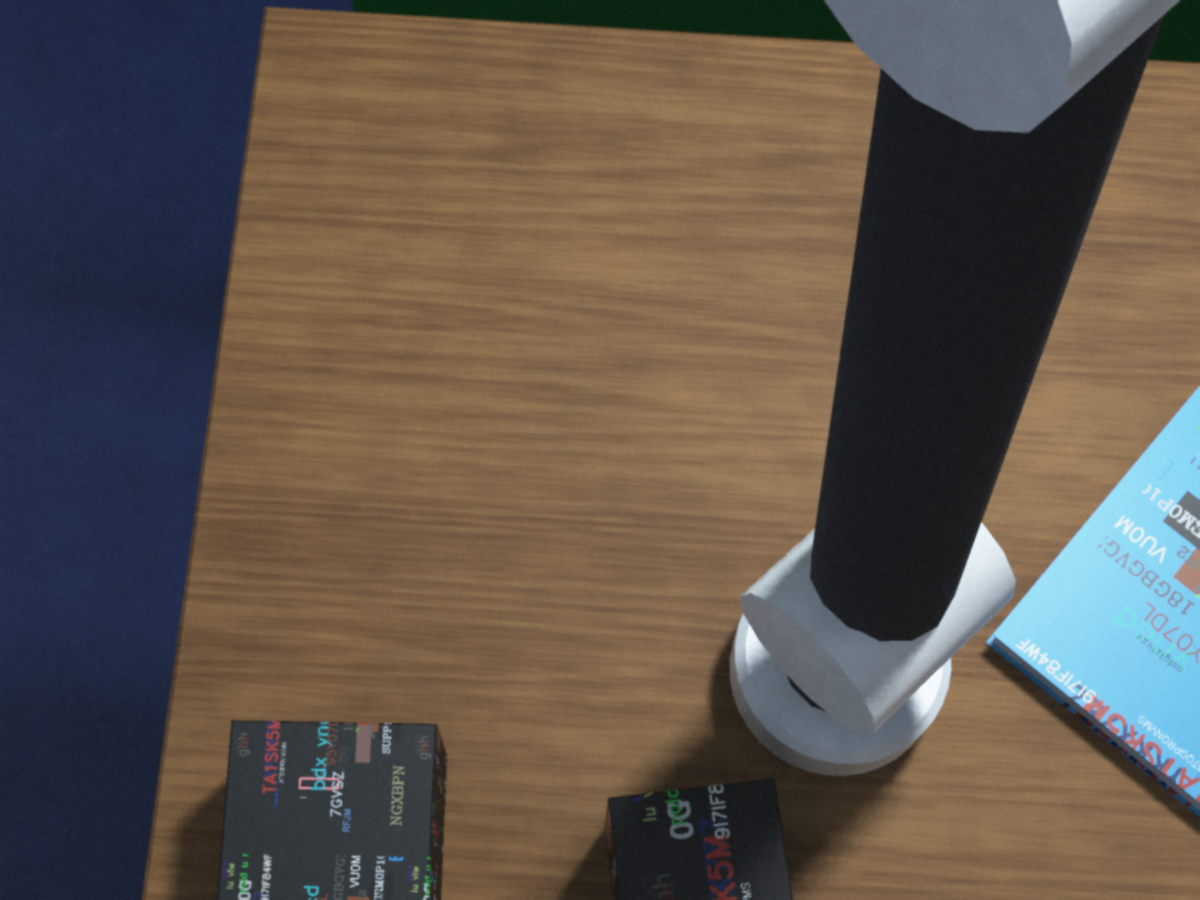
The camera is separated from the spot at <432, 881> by 0.720 m.
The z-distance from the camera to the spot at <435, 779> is 0.725 m.
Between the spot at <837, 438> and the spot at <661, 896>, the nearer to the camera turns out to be the spot at <837, 438>.
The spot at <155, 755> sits 1.727 m from the camera.
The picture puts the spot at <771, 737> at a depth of 0.768 m.
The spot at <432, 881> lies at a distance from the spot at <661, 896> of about 0.088 m.
